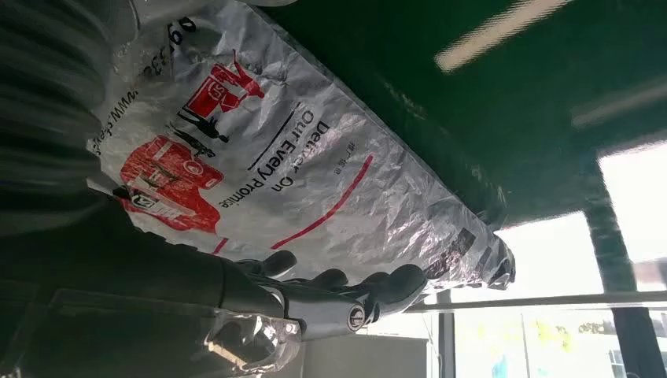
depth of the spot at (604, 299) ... 0.444 meters
